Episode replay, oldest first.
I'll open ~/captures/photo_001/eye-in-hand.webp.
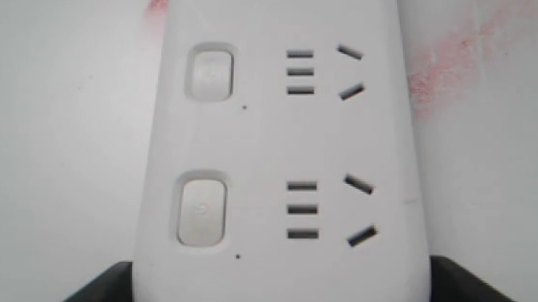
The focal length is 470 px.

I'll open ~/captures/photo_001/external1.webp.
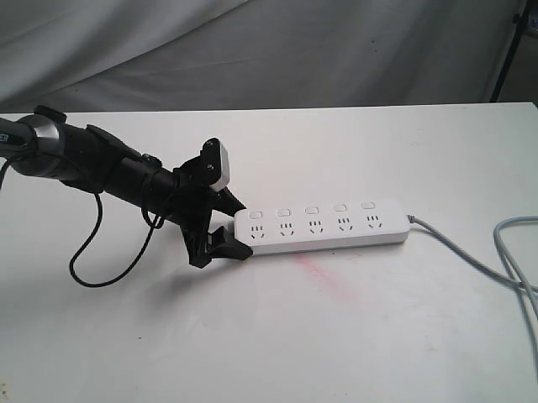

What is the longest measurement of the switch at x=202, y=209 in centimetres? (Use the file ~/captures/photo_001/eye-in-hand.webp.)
1.6 centimetres
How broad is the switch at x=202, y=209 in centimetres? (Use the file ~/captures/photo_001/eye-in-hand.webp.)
1.0 centimetres
